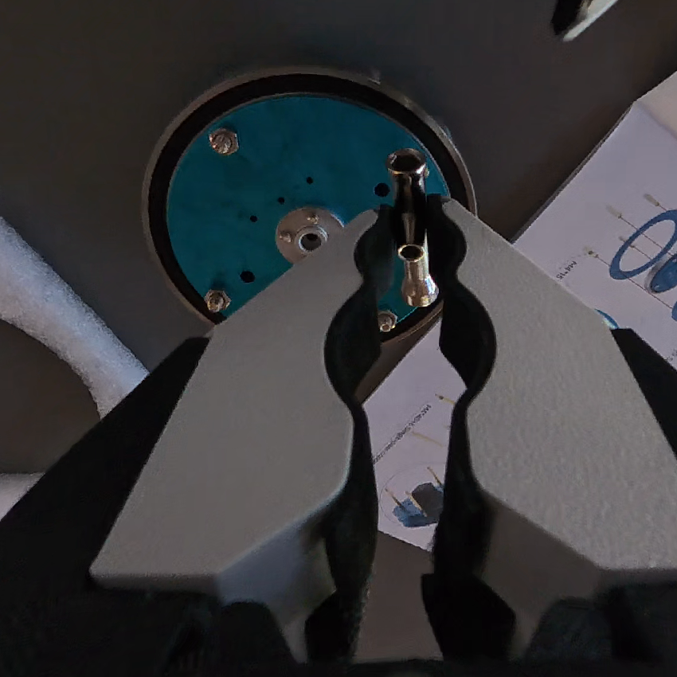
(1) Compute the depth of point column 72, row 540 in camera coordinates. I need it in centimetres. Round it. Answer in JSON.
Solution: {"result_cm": 7}
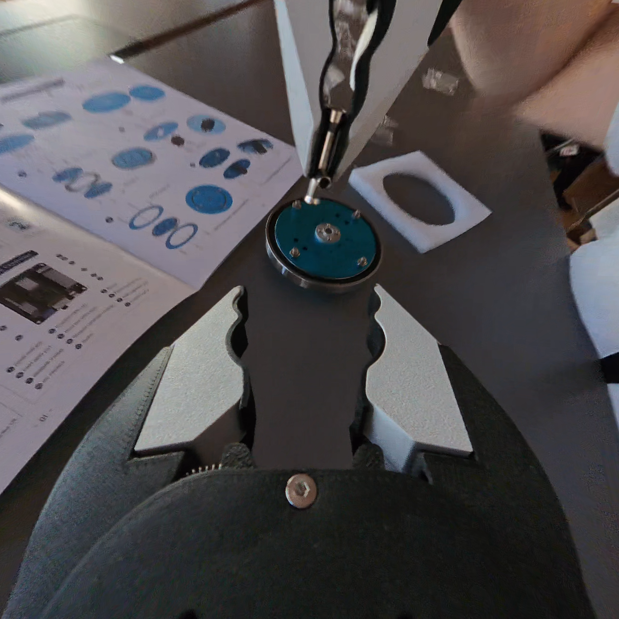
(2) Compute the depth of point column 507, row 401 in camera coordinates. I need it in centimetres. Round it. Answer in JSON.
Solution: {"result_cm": 19}
